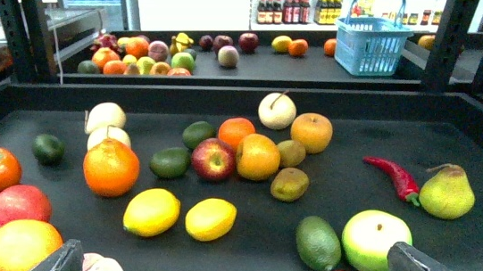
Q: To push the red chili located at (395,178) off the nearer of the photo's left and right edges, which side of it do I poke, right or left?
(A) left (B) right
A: A
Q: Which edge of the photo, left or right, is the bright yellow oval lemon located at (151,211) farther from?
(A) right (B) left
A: A
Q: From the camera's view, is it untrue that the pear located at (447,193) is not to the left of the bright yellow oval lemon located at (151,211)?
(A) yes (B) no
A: B
